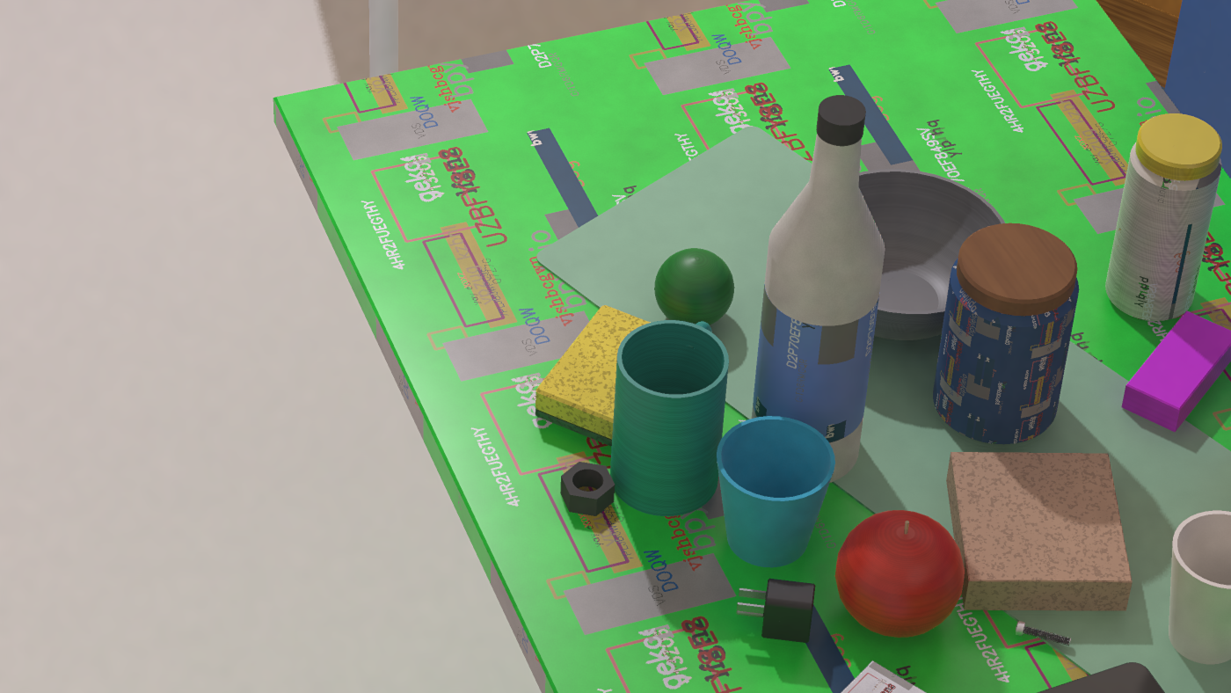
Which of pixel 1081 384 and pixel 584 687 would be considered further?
pixel 1081 384

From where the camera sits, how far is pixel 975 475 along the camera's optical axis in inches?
91.34

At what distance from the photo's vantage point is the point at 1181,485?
2.363 metres

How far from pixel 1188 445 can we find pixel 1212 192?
0.178 m

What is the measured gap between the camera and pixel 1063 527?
2289 millimetres

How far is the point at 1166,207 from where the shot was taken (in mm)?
2402

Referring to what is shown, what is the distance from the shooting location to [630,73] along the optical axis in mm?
2663

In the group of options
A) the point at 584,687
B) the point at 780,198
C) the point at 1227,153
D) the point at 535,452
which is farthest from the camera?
the point at 1227,153

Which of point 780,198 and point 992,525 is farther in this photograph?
point 780,198

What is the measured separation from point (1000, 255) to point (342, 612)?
961 millimetres

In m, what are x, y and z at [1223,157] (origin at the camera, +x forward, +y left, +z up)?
(2.925, -0.516, 0.160)

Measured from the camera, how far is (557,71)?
104.75 inches

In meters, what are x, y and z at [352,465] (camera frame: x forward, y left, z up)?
(3.215, 0.246, -0.111)

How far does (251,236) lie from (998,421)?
1257 mm

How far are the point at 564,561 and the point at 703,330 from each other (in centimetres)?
17.9

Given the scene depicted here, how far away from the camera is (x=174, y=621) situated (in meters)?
3.066

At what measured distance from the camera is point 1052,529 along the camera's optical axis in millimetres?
2286
